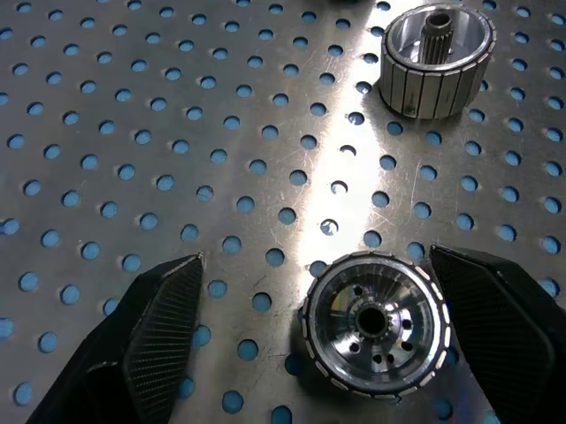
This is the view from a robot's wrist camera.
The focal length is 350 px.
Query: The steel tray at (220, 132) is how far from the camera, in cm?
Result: 13.5 centimetres.
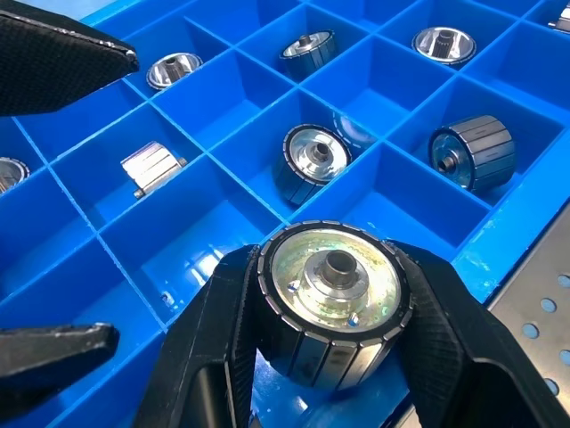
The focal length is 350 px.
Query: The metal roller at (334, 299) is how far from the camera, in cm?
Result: 7.3 centimetres.
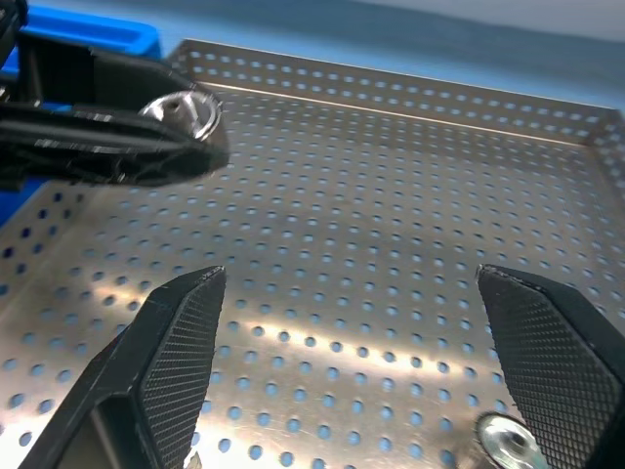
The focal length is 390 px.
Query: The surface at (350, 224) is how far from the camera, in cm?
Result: 31.5 centimetres.
